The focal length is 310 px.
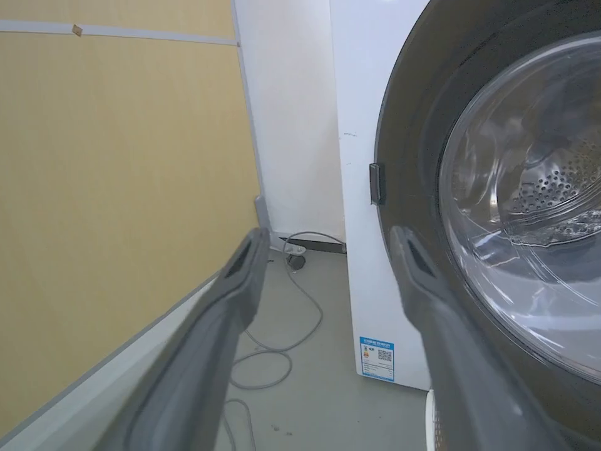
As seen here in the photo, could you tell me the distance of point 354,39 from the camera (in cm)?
38.4

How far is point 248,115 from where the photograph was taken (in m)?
1.074

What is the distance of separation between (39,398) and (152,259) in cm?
35.4

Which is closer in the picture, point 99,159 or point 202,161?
point 99,159

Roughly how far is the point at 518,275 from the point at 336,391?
454 millimetres

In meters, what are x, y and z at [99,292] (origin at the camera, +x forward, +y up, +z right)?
(0.744, -0.151, -0.455)

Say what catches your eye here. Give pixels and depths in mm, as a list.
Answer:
- door [565,206]: 388 mm

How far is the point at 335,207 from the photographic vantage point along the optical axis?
43.72 inches

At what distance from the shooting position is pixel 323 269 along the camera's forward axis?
1123 mm

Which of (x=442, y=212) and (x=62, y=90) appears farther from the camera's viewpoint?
(x=62, y=90)

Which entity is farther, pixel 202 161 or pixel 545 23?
pixel 202 161

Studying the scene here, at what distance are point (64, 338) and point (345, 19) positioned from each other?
81.4 cm

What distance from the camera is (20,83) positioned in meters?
0.558

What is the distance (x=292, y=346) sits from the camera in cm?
81.6

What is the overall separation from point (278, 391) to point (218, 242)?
51.9 centimetres

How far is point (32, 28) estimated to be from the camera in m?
0.553

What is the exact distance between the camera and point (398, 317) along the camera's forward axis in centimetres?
54.3

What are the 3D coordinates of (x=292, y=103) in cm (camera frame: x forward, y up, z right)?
(101.4, 40.5, -2.8)
